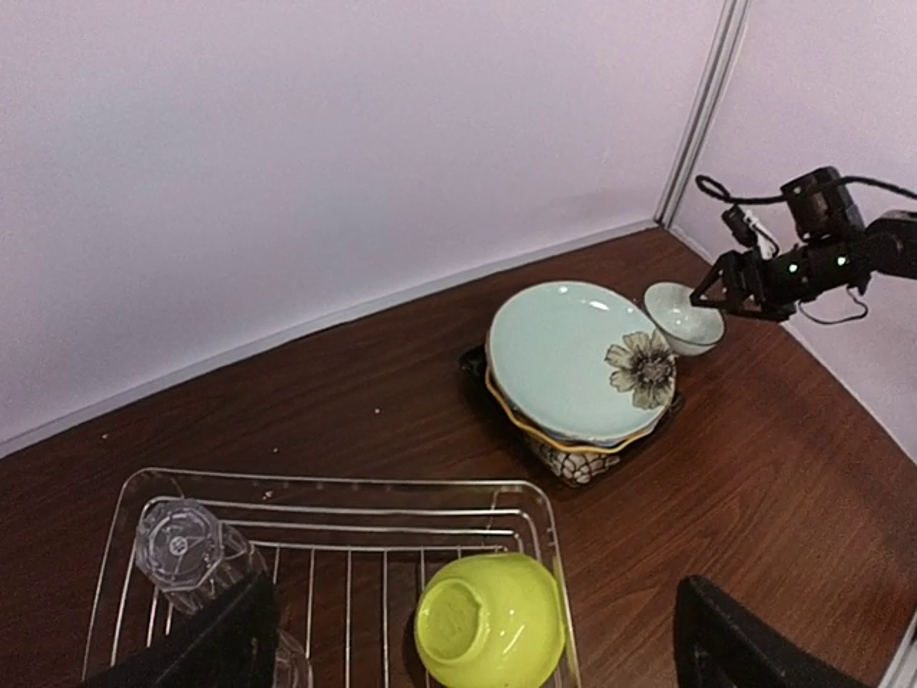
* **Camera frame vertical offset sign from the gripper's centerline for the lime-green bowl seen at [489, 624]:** down
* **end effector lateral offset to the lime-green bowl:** right 0.3 inches
